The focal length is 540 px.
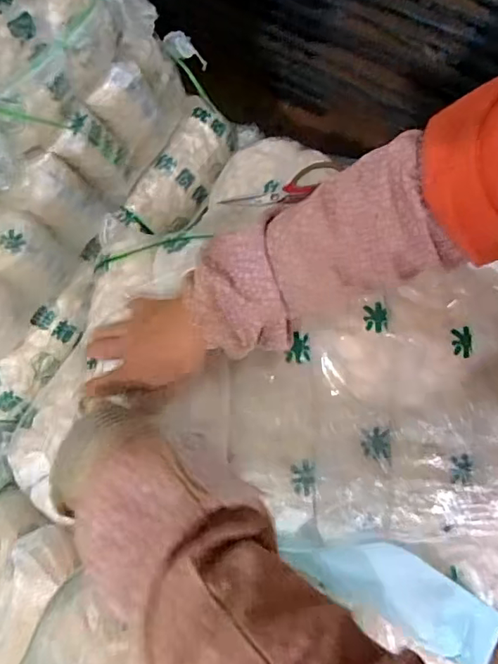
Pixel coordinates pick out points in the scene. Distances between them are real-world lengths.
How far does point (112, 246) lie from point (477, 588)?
1.844ft

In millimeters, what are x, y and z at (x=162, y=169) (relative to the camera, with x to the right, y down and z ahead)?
(-126, -244, 790)

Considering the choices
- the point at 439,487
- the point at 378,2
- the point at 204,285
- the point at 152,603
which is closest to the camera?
the point at 152,603

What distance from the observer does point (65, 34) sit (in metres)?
0.528

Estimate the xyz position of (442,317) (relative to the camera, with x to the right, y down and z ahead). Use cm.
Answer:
(18.4, -1.5, 50.4)

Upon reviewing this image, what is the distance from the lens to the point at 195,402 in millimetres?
510

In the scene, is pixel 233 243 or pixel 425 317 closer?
pixel 233 243

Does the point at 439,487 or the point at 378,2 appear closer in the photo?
the point at 439,487

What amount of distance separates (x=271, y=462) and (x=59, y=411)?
31.3cm

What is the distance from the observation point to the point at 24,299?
70.5 cm

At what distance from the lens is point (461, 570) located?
645 mm

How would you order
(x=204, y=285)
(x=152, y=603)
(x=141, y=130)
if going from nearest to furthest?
(x=152, y=603) < (x=204, y=285) < (x=141, y=130)

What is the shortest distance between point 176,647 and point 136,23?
0.588 metres

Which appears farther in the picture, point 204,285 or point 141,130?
point 141,130

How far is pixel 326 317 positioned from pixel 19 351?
0.450 metres

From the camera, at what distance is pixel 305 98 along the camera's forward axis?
1.293 meters

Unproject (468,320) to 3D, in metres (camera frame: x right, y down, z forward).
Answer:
(0.209, -0.013, 0.502)

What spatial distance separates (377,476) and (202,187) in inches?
20.22

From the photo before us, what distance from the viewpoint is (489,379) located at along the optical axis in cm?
49.7

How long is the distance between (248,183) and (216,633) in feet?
1.914

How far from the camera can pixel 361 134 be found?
1.306 m

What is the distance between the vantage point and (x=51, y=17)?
511 millimetres

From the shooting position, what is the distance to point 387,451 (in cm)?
50.5
